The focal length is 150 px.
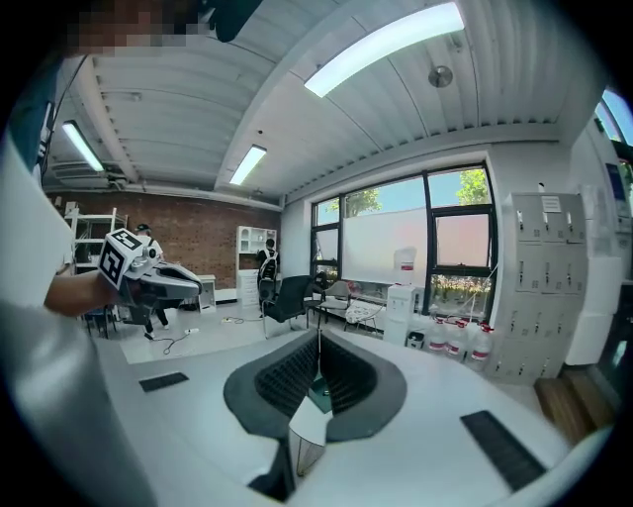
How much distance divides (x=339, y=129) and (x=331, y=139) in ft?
0.88

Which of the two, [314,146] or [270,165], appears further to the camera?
[270,165]

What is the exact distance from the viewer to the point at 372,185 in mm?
3099

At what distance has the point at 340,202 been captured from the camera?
3.75 m

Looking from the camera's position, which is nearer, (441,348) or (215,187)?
(441,348)

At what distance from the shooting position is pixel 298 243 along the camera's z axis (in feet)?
15.02

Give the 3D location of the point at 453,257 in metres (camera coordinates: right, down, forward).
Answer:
(2.299, 0.066, 2.001)

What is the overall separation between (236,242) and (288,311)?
308.4 cm

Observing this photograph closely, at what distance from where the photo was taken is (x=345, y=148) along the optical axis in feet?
7.99

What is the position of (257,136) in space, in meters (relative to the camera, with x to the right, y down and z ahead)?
(-1.004, -2.006, 2.064)

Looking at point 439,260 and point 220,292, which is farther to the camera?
point 220,292

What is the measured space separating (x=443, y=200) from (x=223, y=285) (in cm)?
570.2

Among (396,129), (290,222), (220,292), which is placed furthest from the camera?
(290,222)

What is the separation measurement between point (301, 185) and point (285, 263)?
259.1 cm

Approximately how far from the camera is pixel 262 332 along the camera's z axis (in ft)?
8.33

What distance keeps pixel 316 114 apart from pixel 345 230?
258.4cm

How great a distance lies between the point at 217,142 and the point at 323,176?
2518 mm

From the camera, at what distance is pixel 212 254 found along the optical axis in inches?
150.25

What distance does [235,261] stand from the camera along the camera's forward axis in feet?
13.82

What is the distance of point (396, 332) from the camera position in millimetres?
1945

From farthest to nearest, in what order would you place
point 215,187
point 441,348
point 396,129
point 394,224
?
point 215,187
point 394,224
point 396,129
point 441,348

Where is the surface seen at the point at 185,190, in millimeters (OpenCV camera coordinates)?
(-3392, -1641, 2964)

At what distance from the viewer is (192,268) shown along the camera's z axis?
3.44m
